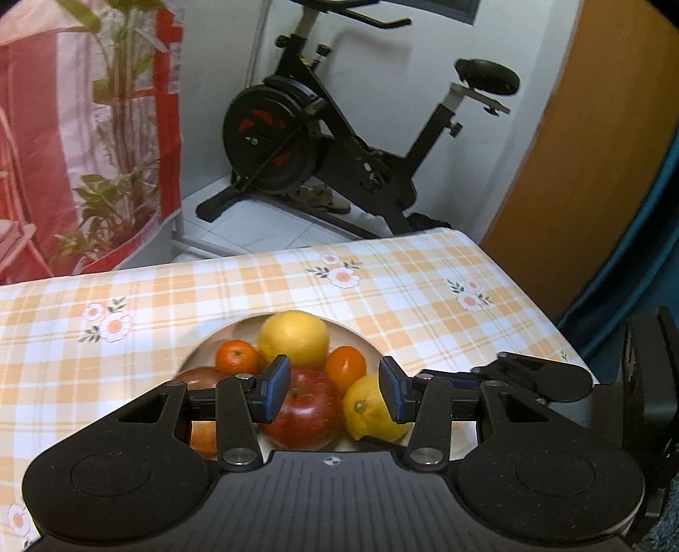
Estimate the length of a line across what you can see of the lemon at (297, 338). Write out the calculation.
Real span: about 5.8 cm
Opposite edges: (257, 335), (328, 341)
Apparent span = sqrt((328 - 257)^2 + (341 - 335)^2) = 71 px
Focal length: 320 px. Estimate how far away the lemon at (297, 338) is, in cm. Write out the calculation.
Distance from the camera = focal length * real span / apparent span = 320 * 5.8 / 71 = 26.1 cm
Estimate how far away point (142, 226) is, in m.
0.740
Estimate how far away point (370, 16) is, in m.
0.899
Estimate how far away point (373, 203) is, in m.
1.148
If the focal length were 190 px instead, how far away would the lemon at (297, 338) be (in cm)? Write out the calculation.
Distance from the camera = focal length * real span / apparent span = 190 * 5.8 / 71 = 15.5 cm
